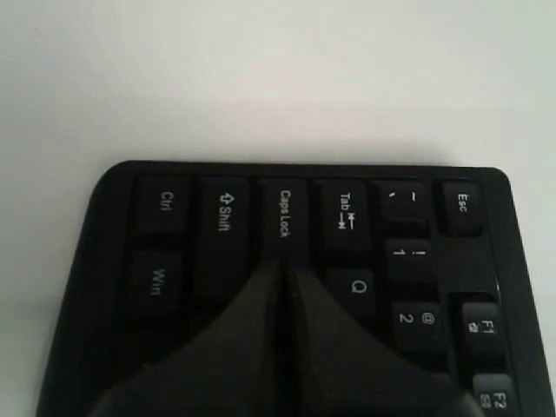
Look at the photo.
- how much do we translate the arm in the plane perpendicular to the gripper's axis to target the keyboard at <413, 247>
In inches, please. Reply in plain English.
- Slide 1.6 in to the right and 0.5 in up.
